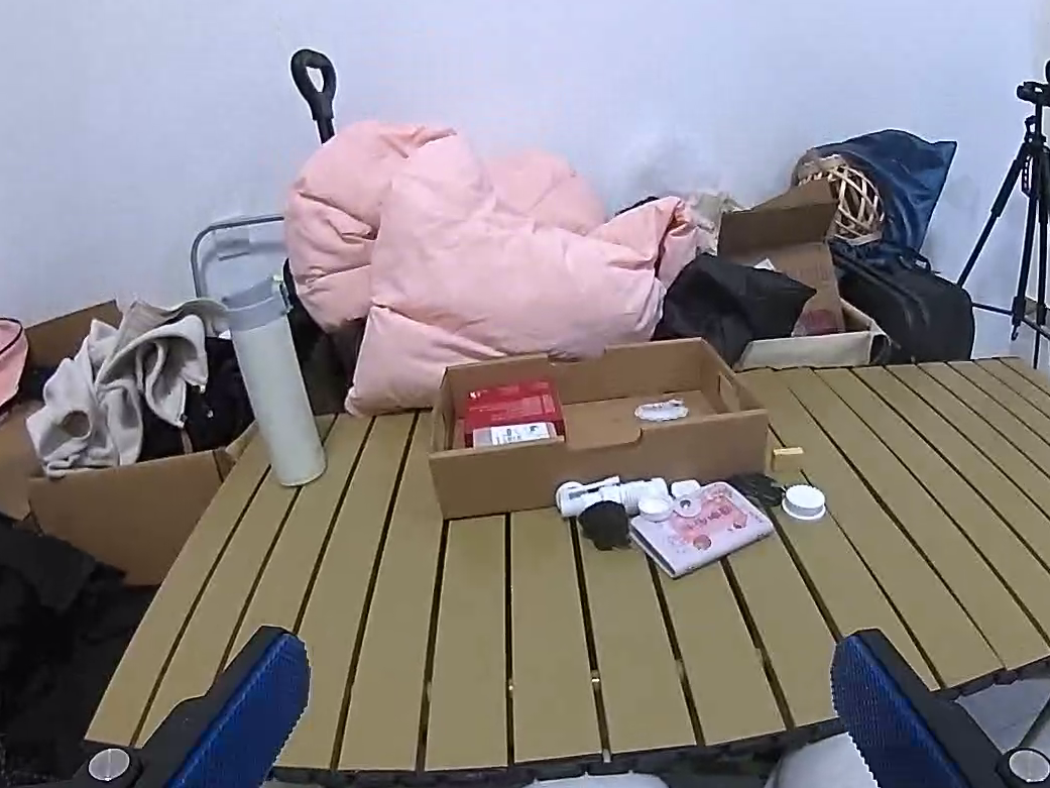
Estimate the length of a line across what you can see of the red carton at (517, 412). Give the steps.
Actual span ~ 10.7 cm
Opposite edges: (457, 420), (559, 407)
Span in pixels = sqrt((559 - 457)**2 + (420 - 407)**2) = 103 px
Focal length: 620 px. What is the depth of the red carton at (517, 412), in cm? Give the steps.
Distance from the camera = focal length * actual span / span in pixels = 620 * 10.7 / 103 = 64.4 cm
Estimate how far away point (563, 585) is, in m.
0.471
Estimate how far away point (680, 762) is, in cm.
33.5
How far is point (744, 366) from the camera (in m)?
0.802
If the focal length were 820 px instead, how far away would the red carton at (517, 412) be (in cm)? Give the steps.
Distance from the camera = focal length * actual span / span in pixels = 820 * 10.7 / 103 = 85.2 cm
